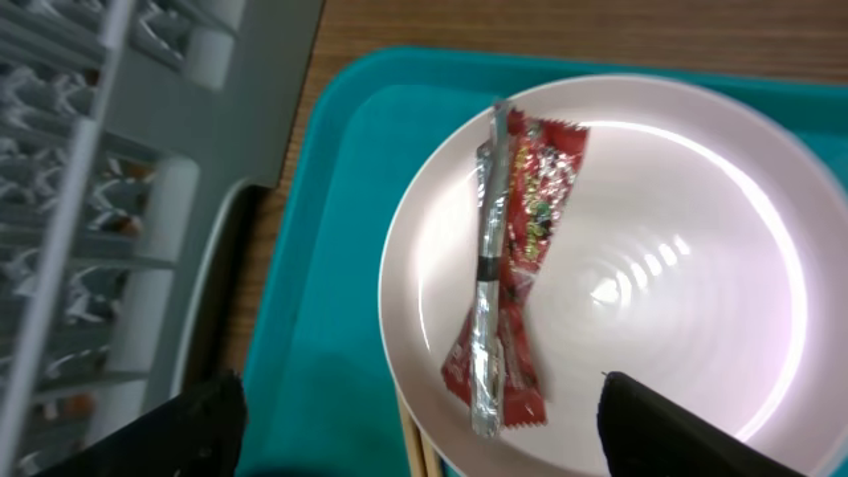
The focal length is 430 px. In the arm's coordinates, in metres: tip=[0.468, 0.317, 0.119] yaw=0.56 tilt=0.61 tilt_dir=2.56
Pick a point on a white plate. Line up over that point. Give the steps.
White plate: pixel (690, 289)
Going straight down, the gripper lands at: (478, 345)
Offset right in the picture ≈ 0.086 m
Offset up in the picture ≈ 0.024 m
Picture right, in the arm's axes = (cos(yaw), sin(yaw)) = (cos(0.56), sin(0.56)) = (0.847, 0.531)
Picture up, in the arm's axes = (-sin(yaw), cos(yaw)) = (-0.531, 0.847)
Move = offset right × picture right + offset up × picture up = 0.086 × (0.847, 0.531) + 0.024 × (-0.531, 0.847) = (0.060, 0.066) m
Goal = tip + move = (0.468, 0.317) + (0.060, 0.066) = (0.528, 0.383) m
Distance to move = √(0.060² + 0.066²) = 0.089 m
Lined up already (within 0.02 m)? 0.089 ≥ 0.02, so no
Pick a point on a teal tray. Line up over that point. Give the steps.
Teal tray: pixel (411, 92)
Going straight down, the gripper lands at: (478, 345)
Offset right in the picture ≈ -0.040 m
Offset up in the picture ≈ 0.129 m
Picture right, in the arm's axes = (cos(yaw), sin(yaw)) = (cos(0.56), sin(0.56)) = (0.847, 0.531)
Picture up, in the arm's axes = (-sin(yaw), cos(yaw)) = (-0.531, 0.847)
Move = offset right × picture right + offset up × picture up = -0.040 × (0.847, 0.531) + 0.129 × (-0.531, 0.847) = (-0.102, 0.088) m
Goal = tip + move = (0.468, 0.317) + (-0.102, 0.088) = (0.366, 0.405) m
Distance to move = √((-0.102)² + 0.088²) = 0.135 m
Lined up already (within 0.02 m)? 0.135 ≥ 0.02, so no
